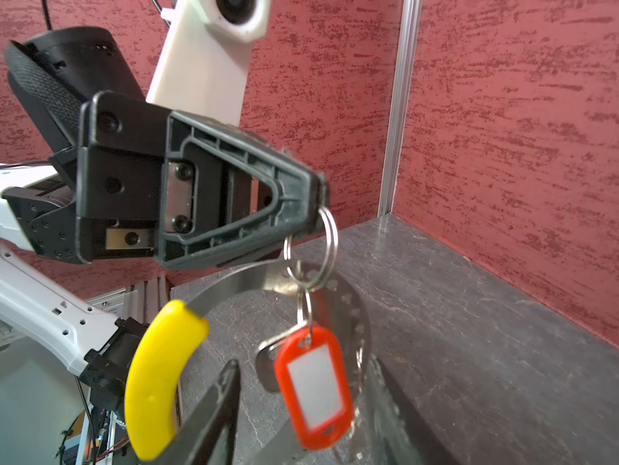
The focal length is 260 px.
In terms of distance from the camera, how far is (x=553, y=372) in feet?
1.504

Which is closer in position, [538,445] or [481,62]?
[538,445]

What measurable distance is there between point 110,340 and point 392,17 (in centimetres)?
85.8

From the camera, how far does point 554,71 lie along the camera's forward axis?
0.474m

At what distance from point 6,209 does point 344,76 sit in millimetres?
675

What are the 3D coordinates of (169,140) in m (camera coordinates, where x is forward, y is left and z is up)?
(0.108, 0.060, 0.037)

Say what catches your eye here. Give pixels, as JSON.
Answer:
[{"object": "red tag", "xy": [316, 386]}, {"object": "curved yellow segment", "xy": [161, 378]}, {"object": "key", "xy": [265, 362]}, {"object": "small ring", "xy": [329, 237]}]

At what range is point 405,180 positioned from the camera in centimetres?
85.0

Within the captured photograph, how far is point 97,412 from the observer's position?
0.384m

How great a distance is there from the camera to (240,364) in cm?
46.9

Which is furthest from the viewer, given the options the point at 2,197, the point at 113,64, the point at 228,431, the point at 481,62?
the point at 481,62

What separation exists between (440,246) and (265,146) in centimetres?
76.2

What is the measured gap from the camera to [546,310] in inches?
22.12

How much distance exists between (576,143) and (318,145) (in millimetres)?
514

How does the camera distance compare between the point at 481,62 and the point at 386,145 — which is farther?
the point at 386,145

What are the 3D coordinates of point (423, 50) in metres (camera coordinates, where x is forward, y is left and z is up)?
(0.678, -0.295, 0.443)

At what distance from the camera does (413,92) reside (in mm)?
737

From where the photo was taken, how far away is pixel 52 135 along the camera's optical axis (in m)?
0.171
